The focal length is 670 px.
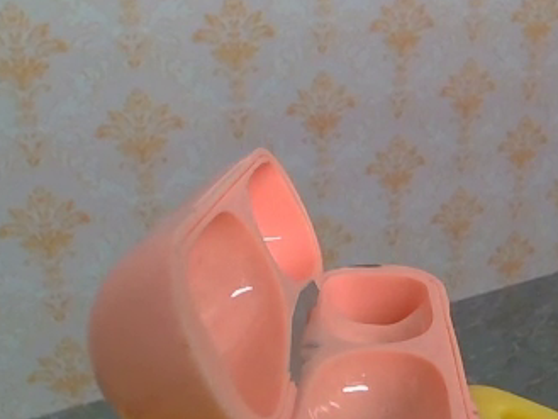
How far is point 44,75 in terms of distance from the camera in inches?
18.03

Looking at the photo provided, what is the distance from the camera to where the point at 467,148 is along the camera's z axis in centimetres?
60.4

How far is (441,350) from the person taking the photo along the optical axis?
0.081 m

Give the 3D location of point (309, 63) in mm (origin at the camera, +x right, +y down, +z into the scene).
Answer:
(24, -114, 518)

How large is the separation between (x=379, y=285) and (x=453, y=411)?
0.115 ft

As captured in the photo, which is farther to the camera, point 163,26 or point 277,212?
point 163,26

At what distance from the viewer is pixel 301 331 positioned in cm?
8.7

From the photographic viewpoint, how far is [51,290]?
51.9cm

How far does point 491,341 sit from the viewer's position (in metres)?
0.607

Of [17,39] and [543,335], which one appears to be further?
[543,335]

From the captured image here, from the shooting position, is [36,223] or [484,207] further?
[484,207]

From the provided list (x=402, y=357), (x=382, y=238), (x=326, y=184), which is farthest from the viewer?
(x=382, y=238)

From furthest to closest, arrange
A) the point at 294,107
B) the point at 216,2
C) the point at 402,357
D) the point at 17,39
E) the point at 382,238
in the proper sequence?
1. the point at 382,238
2. the point at 294,107
3. the point at 216,2
4. the point at 17,39
5. the point at 402,357

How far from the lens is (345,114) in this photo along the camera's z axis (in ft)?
1.792

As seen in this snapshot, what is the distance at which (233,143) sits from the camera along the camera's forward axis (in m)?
0.522

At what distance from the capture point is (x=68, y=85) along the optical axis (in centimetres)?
46.6

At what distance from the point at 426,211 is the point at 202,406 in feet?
1.879

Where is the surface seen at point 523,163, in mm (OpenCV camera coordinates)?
(242, -45, 636)

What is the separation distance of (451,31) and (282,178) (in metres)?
0.493

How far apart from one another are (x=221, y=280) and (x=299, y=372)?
14 millimetres

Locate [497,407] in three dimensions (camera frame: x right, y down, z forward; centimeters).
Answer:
(2.6, 2.4, 7.9)

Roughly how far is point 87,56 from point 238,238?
410 mm

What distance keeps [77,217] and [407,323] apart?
0.440 metres
